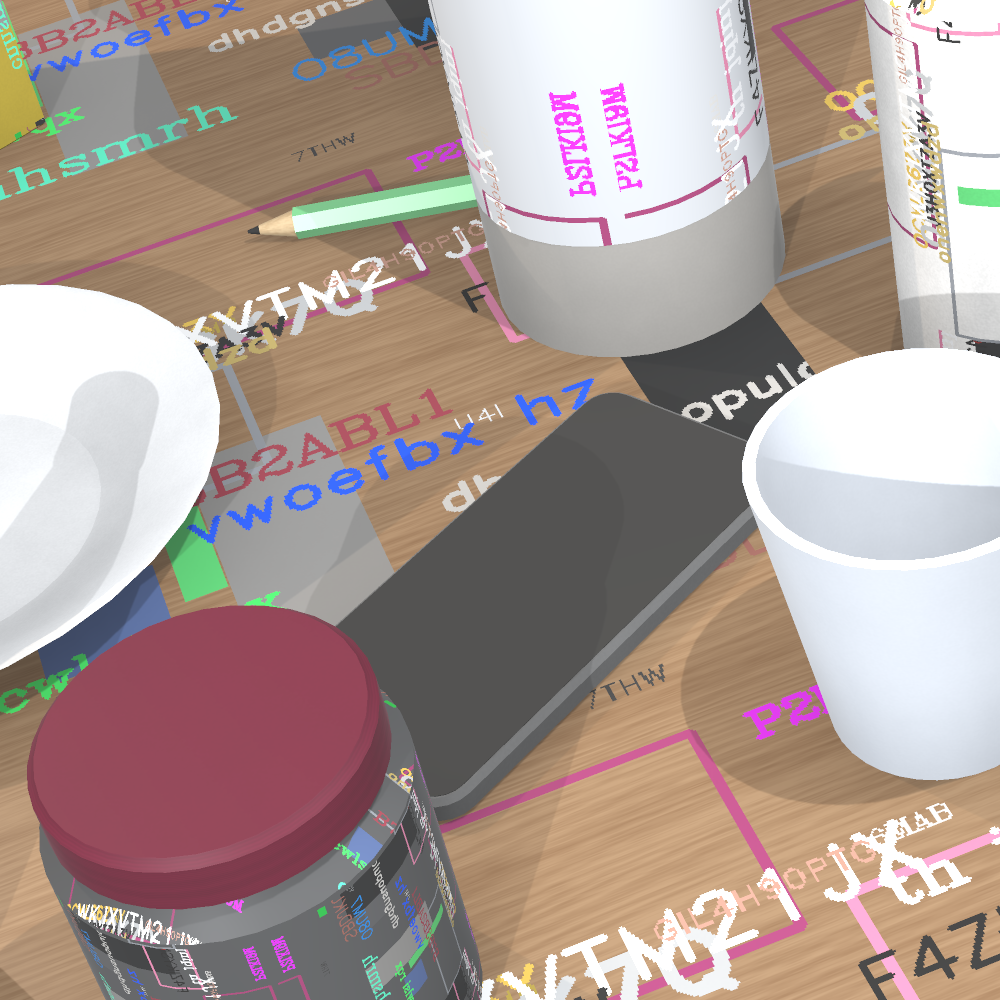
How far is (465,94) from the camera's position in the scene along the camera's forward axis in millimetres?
698

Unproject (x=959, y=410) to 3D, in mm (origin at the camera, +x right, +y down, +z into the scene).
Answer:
(107, -21, 587)

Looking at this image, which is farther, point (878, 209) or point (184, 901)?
point (878, 209)

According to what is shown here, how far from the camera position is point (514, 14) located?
66.3 cm

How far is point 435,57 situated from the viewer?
2.894ft

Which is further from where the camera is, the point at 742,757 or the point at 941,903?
the point at 742,757

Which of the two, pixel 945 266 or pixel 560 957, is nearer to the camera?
pixel 560 957

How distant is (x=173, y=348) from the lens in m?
0.743

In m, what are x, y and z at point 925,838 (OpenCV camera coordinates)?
(0.097, 0.078, 0.576)

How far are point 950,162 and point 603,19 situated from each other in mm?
100

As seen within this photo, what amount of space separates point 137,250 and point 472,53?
0.187 m

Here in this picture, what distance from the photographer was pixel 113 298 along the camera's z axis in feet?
2.515

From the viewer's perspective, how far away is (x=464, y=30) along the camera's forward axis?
2.224 ft

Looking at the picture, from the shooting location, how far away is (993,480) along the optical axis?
0.592 m

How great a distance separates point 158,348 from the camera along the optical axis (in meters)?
0.747

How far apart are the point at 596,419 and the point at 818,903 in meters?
0.180

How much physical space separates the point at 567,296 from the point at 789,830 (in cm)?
19.9
